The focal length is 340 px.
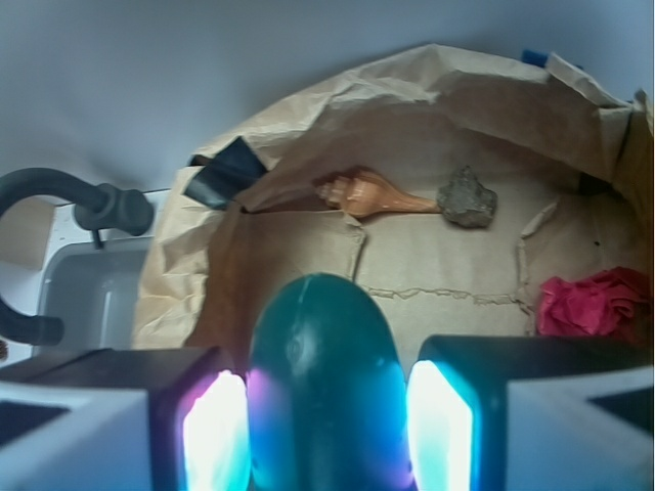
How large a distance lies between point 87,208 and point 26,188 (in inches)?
2.21

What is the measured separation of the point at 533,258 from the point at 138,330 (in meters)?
0.225

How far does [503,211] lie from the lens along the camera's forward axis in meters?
0.218

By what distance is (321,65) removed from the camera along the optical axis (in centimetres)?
19.0

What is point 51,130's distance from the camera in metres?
0.253

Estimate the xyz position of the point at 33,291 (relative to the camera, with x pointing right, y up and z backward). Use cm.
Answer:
(-31.7, -4.6, -36.2)

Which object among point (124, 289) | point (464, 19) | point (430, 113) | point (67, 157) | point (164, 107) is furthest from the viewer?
point (124, 289)

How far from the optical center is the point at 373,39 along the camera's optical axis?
0.173 meters

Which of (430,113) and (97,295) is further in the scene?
(97,295)

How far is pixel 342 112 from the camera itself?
17.0 cm

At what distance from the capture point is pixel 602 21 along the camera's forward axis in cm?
14.5

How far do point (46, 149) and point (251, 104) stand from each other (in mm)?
196

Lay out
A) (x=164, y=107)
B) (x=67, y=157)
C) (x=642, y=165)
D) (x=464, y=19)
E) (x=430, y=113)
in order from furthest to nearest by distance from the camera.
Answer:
(x=67, y=157)
(x=164, y=107)
(x=430, y=113)
(x=464, y=19)
(x=642, y=165)

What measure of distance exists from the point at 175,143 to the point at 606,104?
0.876ft

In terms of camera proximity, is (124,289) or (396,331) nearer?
(396,331)

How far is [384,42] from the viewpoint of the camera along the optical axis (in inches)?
6.82

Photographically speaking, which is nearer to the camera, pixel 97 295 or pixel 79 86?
pixel 79 86

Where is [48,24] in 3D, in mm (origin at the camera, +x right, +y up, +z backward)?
(-150, 130, -171)

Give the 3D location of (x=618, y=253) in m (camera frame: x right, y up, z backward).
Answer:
(0.185, -0.002, -0.188)

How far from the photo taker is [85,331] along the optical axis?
1.252 feet

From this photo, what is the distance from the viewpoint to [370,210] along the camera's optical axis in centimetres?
23.0

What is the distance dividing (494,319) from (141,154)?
295mm
